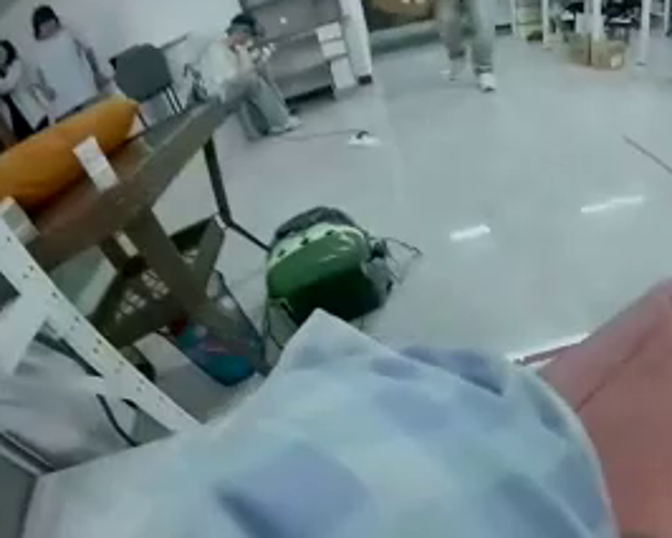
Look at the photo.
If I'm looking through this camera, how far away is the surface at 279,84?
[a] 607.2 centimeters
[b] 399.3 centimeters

b

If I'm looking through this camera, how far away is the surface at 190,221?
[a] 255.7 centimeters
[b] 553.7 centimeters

a

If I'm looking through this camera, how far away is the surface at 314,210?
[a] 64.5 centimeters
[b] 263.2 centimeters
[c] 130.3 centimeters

c

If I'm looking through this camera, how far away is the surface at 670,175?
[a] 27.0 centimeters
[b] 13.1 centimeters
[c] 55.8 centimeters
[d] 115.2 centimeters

d

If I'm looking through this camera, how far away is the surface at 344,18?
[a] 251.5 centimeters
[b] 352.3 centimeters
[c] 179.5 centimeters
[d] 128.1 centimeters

b

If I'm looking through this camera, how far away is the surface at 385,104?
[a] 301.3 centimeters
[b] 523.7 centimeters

a

